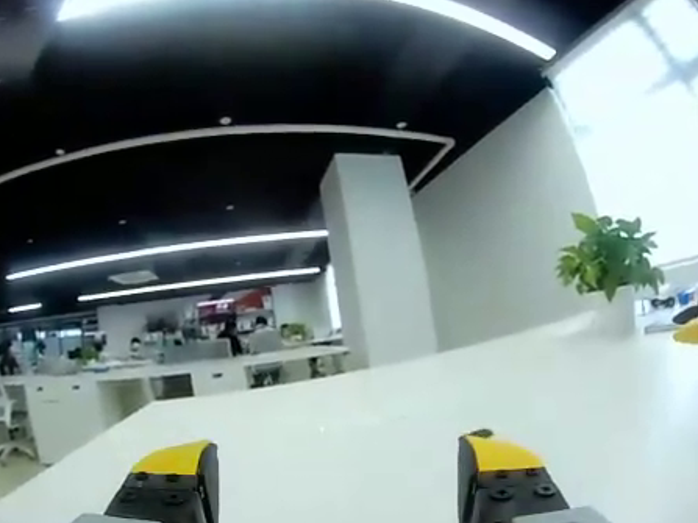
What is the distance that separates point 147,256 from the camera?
12.090 ft

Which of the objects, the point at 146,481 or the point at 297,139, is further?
the point at 297,139

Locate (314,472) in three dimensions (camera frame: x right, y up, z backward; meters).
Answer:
(-0.036, -0.234, -0.315)

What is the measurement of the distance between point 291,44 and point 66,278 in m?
4.32

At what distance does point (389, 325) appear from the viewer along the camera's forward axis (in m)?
2.50

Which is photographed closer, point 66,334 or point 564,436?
point 564,436

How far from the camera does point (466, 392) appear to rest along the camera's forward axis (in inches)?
21.94

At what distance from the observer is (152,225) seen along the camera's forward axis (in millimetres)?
3171

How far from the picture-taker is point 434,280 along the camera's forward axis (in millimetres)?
3326

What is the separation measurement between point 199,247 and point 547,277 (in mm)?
3808

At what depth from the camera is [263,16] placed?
138.8cm

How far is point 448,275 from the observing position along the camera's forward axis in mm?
3105

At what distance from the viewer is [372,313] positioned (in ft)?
8.18

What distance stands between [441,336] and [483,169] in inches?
65.72

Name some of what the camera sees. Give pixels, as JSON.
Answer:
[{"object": "white table", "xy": [689, 416]}]

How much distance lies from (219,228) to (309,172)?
1370mm

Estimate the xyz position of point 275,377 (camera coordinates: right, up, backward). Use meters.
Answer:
(-0.884, -1.394, -3.786)

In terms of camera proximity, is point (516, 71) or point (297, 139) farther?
point (297, 139)
